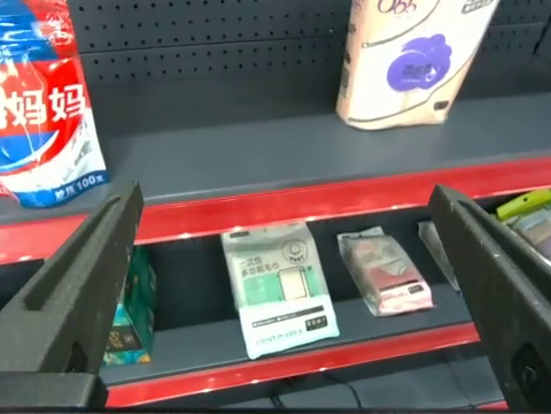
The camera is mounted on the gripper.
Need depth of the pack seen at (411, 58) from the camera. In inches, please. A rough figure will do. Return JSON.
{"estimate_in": 17}
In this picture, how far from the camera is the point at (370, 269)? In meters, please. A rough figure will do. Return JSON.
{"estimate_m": 0.82}
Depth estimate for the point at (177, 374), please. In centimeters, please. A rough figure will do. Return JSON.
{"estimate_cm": 70}
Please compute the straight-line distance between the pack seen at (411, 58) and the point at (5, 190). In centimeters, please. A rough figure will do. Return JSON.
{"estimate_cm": 49}
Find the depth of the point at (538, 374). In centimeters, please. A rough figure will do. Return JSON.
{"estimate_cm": 8}
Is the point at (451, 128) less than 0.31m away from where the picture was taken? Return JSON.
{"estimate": false}
